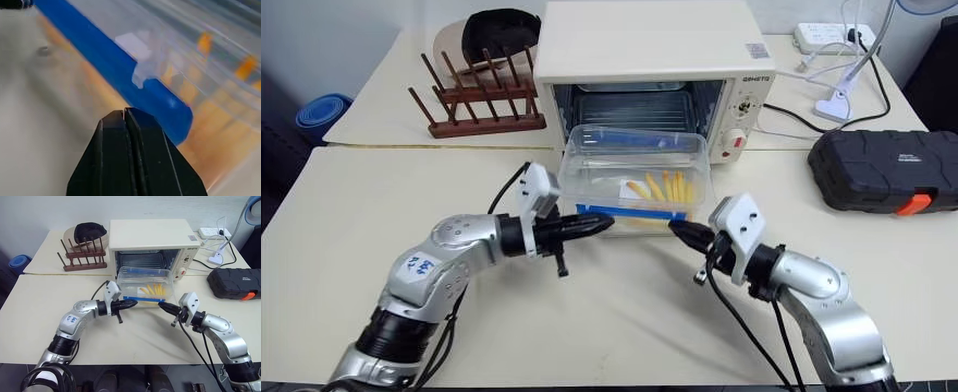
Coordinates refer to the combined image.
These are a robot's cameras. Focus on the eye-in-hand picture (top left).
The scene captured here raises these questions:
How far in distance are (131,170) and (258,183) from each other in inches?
4.74

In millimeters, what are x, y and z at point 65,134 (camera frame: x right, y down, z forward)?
(-40, 23, 171)

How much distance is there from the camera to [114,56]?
11.0cm

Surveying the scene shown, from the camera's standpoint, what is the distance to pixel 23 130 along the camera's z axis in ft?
0.561

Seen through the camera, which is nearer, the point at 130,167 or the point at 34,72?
the point at 130,167

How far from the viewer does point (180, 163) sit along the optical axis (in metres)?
0.067

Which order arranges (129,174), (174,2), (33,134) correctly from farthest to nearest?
(174,2) → (33,134) → (129,174)

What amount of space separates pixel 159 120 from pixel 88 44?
0.044 m

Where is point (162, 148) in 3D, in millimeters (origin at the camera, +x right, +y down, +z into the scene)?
(8, 12, 70)

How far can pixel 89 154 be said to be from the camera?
0.070 meters

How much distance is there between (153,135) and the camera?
0.240 feet

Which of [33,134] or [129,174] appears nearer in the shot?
[129,174]

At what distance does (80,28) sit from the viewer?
118 millimetres

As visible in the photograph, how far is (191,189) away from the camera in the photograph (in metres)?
0.062

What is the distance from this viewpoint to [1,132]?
0.552ft
